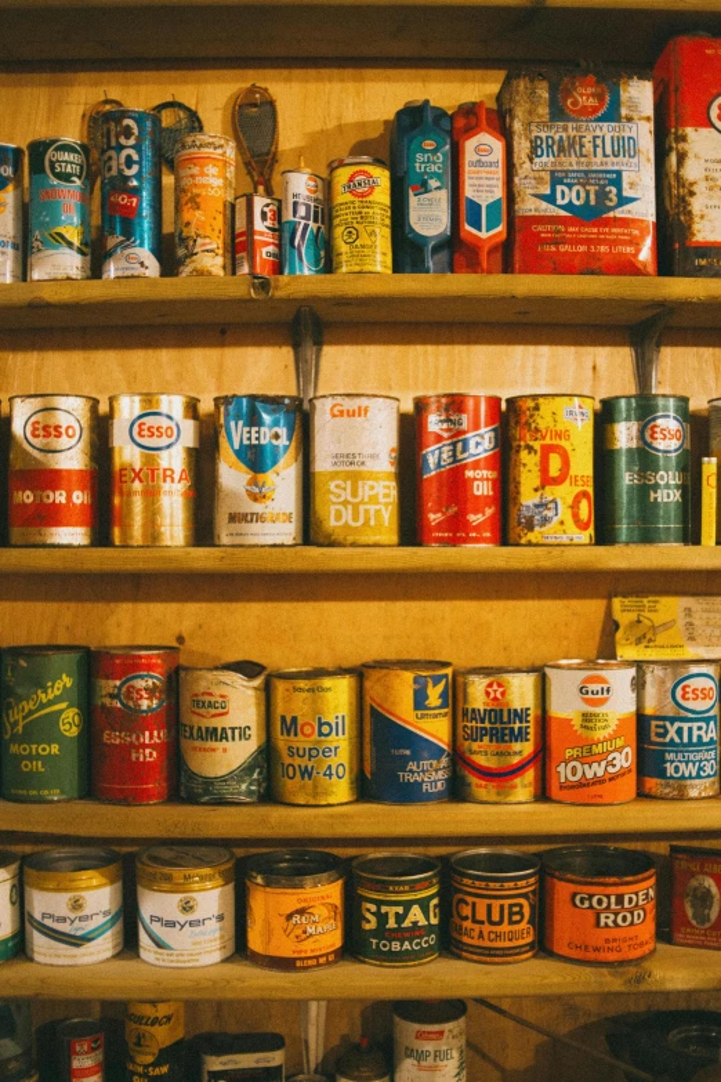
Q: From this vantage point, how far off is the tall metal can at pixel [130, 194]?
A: Estimated at 1.44 metres.
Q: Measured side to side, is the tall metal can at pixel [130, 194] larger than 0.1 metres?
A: no
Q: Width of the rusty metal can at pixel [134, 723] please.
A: That'd be about 0.09 metres.
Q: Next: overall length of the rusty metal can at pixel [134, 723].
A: My estimate is 0.17 metres.
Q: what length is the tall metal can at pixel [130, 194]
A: Roughly 0.18 metres at its longest.
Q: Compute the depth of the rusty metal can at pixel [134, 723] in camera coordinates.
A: It's about 1.41 metres away.
